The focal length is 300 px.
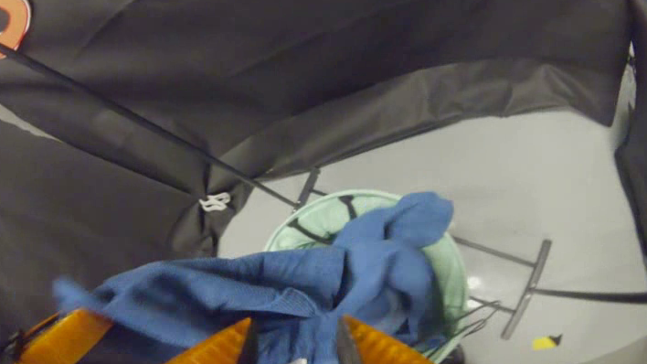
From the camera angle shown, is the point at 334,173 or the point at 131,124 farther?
the point at 334,173

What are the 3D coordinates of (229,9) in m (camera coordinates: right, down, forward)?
(-0.169, -0.389, 0.462)

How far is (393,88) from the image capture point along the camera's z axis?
827mm

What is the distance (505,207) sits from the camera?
2.244 ft

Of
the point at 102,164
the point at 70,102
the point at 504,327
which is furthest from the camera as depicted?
the point at 102,164

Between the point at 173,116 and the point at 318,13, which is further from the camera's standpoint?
the point at 173,116

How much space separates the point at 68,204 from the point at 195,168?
465 millimetres

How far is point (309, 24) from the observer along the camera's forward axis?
0.56 metres

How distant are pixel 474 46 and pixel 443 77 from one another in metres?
0.16

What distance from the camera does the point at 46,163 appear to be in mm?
526

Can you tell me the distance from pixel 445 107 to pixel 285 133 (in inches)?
19.69

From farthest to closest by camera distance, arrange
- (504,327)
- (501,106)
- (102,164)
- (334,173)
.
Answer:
1. (334,173)
2. (501,106)
3. (102,164)
4. (504,327)

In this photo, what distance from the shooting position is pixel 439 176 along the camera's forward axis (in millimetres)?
827

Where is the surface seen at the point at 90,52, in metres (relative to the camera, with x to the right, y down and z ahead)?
(-0.448, -0.313, 0.392)

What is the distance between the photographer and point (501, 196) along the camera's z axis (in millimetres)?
703

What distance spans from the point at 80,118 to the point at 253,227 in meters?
0.75

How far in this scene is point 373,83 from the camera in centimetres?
77.9

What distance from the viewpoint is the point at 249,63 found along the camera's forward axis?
1.960 ft

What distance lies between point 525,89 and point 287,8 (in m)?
0.72

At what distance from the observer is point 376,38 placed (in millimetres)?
639

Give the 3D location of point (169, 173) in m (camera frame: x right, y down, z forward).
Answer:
(-0.456, -0.037, 0.791)

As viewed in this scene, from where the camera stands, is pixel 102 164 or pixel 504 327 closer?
pixel 504 327

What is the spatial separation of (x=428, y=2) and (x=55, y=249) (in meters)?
1.42
